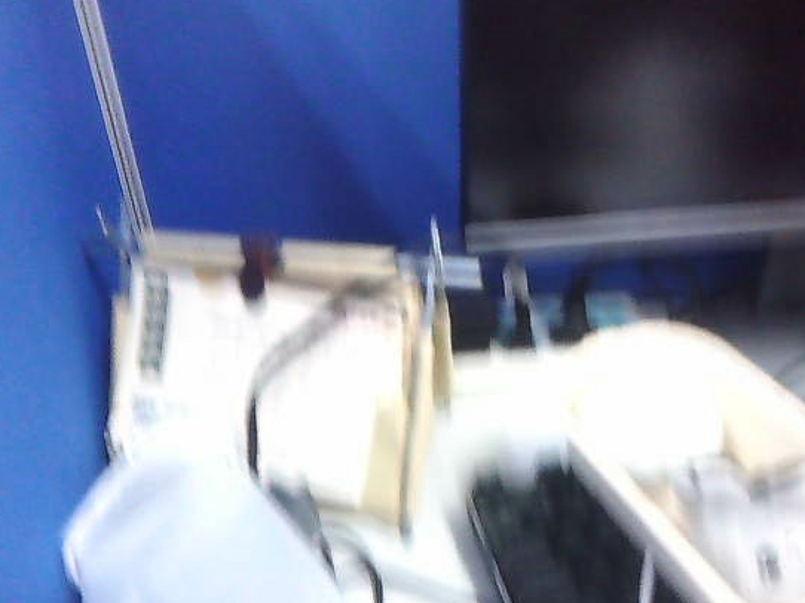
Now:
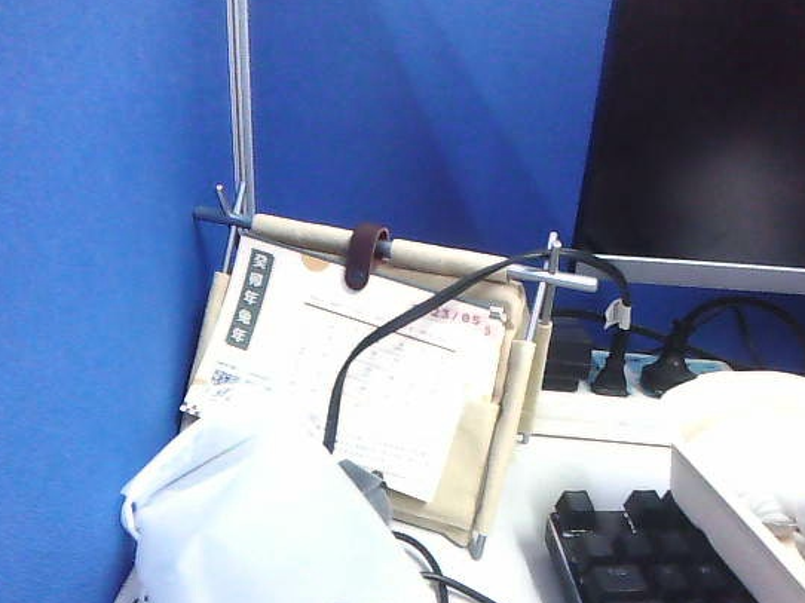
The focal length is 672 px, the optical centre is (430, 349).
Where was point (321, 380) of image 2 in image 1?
[235, 392]
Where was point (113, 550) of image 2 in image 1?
[60, 596]
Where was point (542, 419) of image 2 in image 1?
[460, 382]
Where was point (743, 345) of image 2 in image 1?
[644, 275]
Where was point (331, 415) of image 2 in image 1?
[250, 427]
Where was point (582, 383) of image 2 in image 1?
[494, 340]
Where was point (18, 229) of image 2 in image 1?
out of view
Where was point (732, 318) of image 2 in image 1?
[632, 253]
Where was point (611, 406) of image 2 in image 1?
[521, 363]
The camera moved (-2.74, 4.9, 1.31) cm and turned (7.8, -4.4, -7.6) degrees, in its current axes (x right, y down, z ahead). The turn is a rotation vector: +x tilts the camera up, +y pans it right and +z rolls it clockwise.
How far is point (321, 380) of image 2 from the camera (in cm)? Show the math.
Match in image 1: (235, 392)
Lens distortion: small
With the camera's turn undone = (235, 392) rotated by (-7.8, 4.4, 7.6) degrees = (277, 460)
Disparity in y = 460 - 380 = 80 px
Pixels from centre = 460 - 349 = 111 px
Depth = (focal length · move down - pixels from centre · move ahead) / disparity = (672 · 4.9 - 111 · 1.31) / 80 = (3292.8 - 145.41) / 80 = 3147.39 / 80 = 39.3 cm
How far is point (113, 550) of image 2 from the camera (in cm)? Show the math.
Match in image 1: (60, 596)
Lens distortion: small
With the camera's turn undone = (60, 596) rotated by (-7.8, 4.4, 7.6) degrees = (71, 643)
Disparity in y = 643 - 550 = 93 px
Pixels from centre = 643 - 349 = 294 px
Depth = (focal length · move down - pixels from centre · move ahead) / disparity = (672 · 4.9 - 294 · 1.31) / 93 = (3292.8 - 385.14) / 93 = 2907.66 / 93 = 31.3 cm
